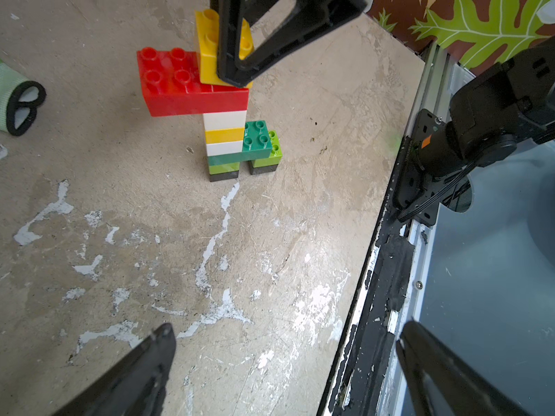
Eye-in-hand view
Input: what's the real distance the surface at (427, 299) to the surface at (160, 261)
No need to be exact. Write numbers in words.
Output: Thirty-three centimetres.
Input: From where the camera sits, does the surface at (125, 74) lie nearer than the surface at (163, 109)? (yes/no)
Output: No.
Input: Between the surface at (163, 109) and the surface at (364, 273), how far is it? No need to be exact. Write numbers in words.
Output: Twenty-seven centimetres.
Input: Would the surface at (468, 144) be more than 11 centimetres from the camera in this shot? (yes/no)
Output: Yes.
